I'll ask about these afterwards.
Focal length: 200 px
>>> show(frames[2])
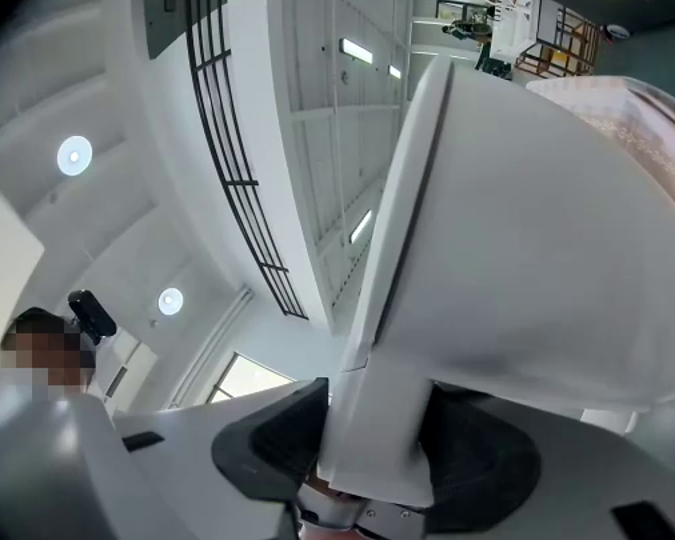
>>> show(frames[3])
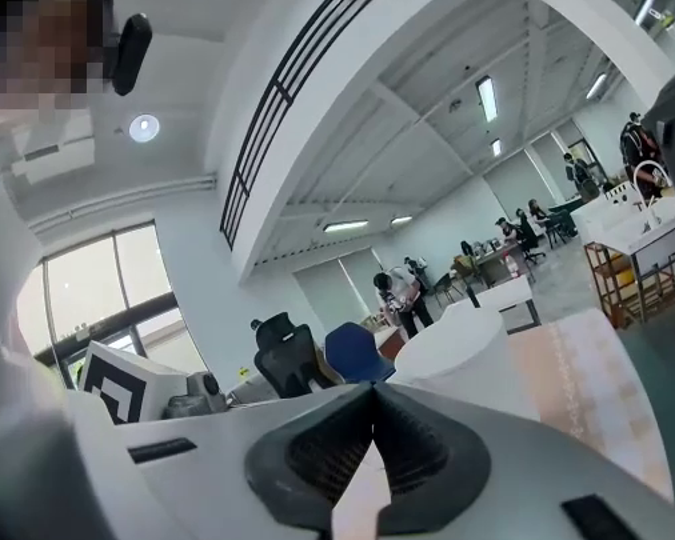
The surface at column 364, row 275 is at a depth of 5.46 meters.
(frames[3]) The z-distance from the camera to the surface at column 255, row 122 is 2.39 meters.
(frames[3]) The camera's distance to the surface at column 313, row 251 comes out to 5.02 meters.
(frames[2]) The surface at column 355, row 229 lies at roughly 4.21 meters from the camera.
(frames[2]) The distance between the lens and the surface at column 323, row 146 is 2.81 meters.
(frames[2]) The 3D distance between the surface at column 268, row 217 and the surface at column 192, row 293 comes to 2.91 meters.
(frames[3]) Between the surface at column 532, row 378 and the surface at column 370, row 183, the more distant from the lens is the surface at column 370, row 183.
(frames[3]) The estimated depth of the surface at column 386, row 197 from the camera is 4.39 meters.
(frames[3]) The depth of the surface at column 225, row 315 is 3.59 meters.
